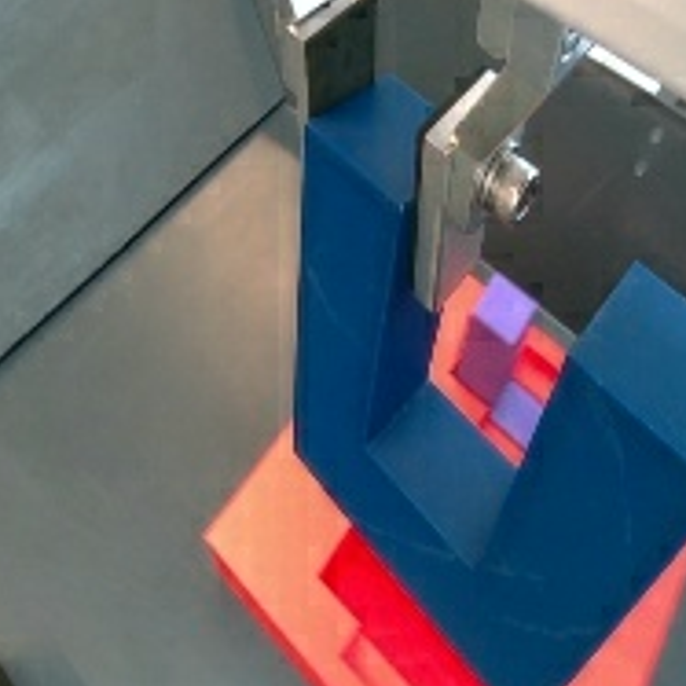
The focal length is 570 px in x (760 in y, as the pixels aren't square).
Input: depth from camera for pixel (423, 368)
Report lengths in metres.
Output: 0.171m.
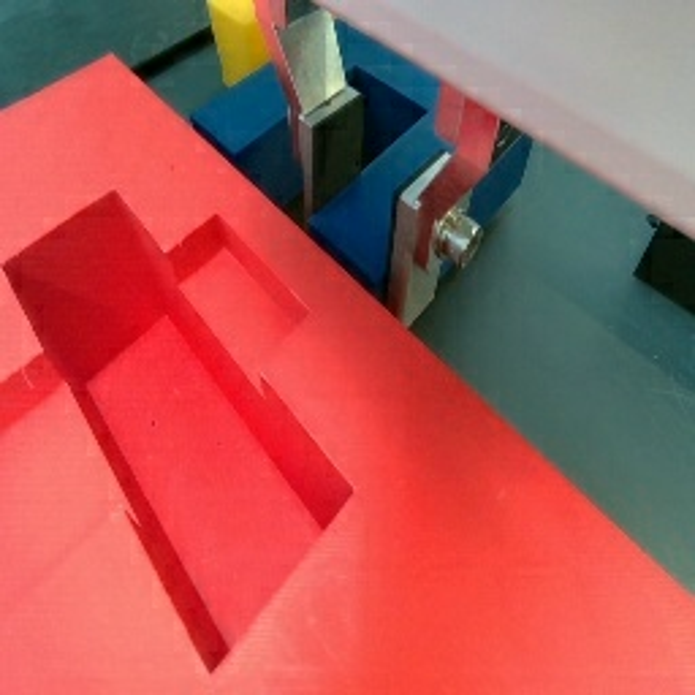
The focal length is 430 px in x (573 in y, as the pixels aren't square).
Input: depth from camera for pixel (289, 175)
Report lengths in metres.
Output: 0.205m.
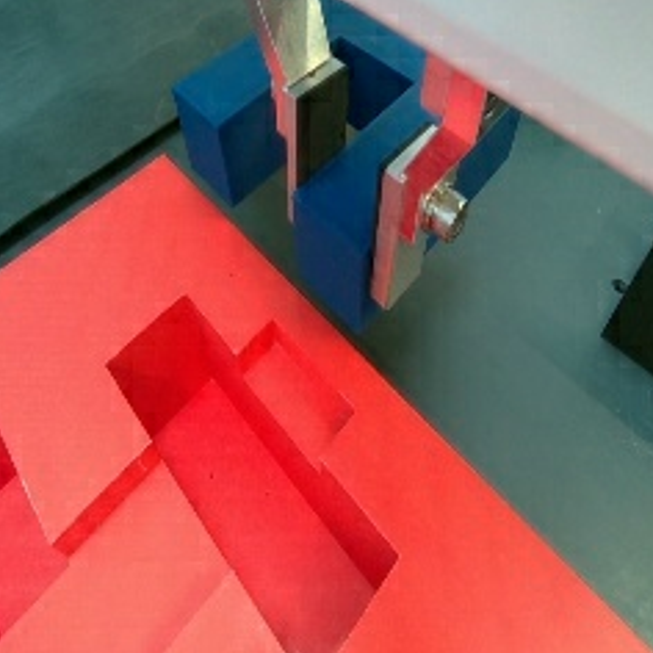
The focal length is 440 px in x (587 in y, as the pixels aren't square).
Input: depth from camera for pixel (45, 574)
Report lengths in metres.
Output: 0.161m.
